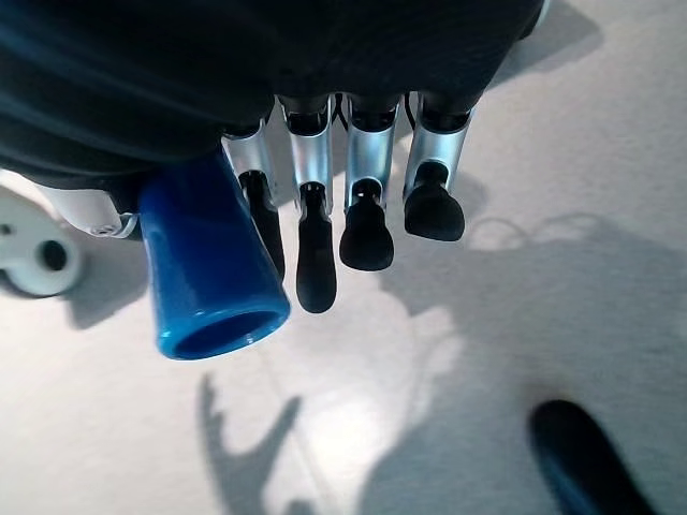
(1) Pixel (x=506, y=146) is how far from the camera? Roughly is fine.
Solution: 43 centimeters.
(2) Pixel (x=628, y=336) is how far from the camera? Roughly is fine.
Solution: 35 centimeters.
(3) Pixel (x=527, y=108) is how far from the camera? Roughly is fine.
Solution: 44 centimeters.
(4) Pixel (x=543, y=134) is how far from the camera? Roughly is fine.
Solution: 43 centimeters.
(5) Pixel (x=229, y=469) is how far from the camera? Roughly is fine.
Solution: 37 centimeters.
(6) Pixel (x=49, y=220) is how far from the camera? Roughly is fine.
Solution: 42 centimeters.
